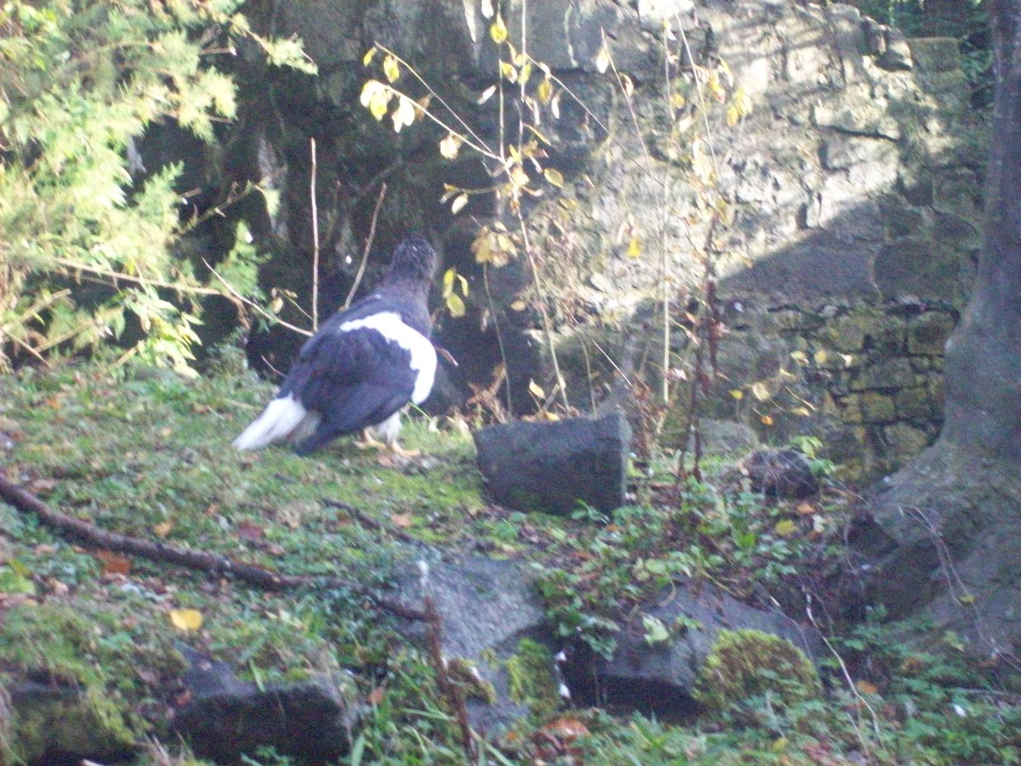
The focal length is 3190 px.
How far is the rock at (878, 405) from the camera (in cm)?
1150.0
